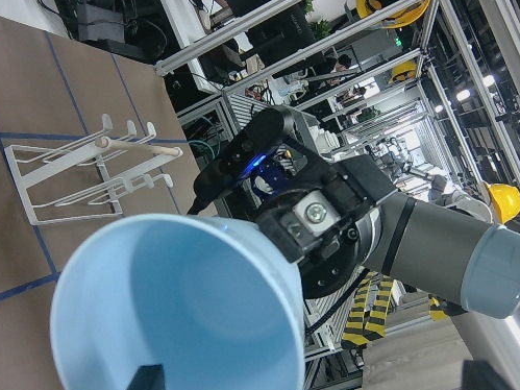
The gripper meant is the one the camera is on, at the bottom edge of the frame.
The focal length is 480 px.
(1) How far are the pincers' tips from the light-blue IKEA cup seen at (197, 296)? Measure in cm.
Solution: 7.5 cm.
